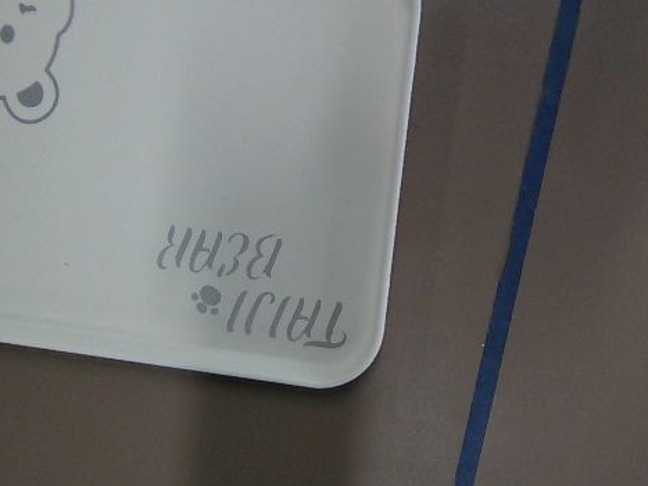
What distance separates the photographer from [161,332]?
0.35m

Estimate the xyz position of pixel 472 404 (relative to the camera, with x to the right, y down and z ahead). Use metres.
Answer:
(0.076, 0.082, 0.324)

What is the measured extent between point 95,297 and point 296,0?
0.619ft

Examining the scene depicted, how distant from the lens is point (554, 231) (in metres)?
0.31

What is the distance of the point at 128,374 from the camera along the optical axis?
0.35m

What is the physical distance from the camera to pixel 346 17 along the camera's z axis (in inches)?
12.57

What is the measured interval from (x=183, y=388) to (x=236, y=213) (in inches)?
3.89

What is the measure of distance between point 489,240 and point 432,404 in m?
0.09

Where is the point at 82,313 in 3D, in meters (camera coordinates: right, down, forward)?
(-0.130, 0.038, 0.355)

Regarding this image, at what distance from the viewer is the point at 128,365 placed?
354mm

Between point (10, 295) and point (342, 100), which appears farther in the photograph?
point (10, 295)

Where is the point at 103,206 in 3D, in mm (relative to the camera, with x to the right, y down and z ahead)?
(-117, -20, 349)

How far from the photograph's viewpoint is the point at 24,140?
1.161 feet

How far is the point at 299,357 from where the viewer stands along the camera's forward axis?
335 mm

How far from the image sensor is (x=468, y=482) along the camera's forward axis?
32.8 centimetres

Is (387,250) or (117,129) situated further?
(117,129)

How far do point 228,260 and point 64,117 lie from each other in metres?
0.12

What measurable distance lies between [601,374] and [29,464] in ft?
1.03

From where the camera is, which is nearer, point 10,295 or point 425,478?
point 425,478

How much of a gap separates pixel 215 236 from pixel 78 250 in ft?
0.25

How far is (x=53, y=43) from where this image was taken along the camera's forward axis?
34.7cm
